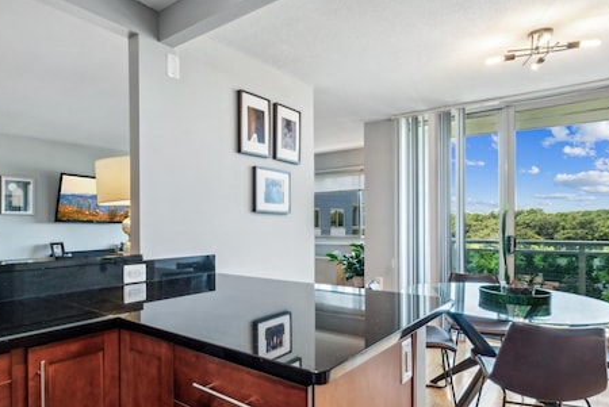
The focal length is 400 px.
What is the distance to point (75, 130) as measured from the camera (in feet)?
14.3

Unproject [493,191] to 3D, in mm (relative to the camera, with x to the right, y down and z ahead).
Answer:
(1788, -106, 4095)

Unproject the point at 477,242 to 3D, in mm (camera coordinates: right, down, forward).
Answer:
(1680, 399, 4168)

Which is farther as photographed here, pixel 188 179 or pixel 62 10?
pixel 188 179

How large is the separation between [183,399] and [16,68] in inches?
105

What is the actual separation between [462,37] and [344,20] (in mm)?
767

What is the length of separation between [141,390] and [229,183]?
4.91 ft

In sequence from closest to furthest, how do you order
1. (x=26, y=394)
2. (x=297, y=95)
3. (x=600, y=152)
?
(x=26, y=394), (x=297, y=95), (x=600, y=152)

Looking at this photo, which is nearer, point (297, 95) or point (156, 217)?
point (156, 217)

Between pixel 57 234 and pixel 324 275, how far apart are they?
3887 mm

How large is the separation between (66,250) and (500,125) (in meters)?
5.18

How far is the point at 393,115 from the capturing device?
4421mm

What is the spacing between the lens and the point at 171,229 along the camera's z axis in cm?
204

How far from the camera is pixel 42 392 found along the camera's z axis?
0.99 metres

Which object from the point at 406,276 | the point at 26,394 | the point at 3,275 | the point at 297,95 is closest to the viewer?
the point at 26,394

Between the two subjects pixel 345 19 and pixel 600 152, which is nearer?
pixel 345 19

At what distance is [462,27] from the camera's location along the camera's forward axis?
240 centimetres

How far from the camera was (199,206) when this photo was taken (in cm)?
222

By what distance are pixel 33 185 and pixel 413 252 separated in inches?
175

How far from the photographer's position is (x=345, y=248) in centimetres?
652

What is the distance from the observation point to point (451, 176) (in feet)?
13.6

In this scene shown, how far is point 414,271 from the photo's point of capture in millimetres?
4344

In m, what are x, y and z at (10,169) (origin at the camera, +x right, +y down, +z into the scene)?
(-3.41, -0.39, 4.31)
